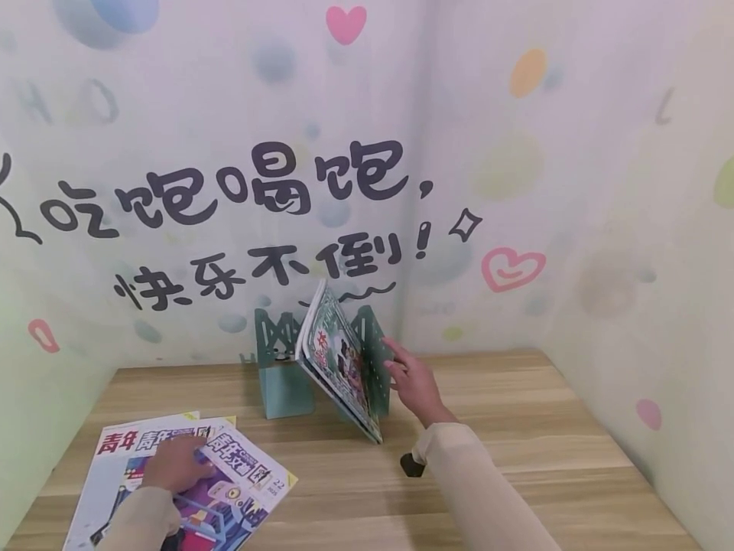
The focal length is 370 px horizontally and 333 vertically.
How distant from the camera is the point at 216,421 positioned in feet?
2.259

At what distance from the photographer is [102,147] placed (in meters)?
0.492

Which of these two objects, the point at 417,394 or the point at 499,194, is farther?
the point at 499,194

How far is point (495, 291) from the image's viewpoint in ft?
2.685

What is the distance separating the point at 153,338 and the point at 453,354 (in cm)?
70.1

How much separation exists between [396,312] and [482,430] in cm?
29.4

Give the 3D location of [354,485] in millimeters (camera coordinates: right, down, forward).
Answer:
(-21, 386, 612)

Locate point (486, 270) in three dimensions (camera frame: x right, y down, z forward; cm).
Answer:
(24.2, -1.1, 78.7)

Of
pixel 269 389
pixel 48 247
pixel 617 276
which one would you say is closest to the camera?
pixel 48 247

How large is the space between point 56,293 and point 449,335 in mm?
808

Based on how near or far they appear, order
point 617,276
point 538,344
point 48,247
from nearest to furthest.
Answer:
point 48,247 < point 617,276 < point 538,344

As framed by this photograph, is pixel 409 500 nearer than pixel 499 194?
Yes

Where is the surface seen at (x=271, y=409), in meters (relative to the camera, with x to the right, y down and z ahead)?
(-0.191, 0.296, 0.714)

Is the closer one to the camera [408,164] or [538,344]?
[408,164]

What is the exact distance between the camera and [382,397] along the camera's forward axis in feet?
2.490

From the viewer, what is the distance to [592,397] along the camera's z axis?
773mm

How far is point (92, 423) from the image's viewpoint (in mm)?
660

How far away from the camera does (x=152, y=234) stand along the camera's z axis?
578mm

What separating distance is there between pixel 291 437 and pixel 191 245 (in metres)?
0.434

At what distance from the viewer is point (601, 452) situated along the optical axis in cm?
69.1

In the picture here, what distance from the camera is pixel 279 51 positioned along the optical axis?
469 millimetres

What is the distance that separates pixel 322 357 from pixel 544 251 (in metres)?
0.498

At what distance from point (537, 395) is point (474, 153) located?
0.565 meters
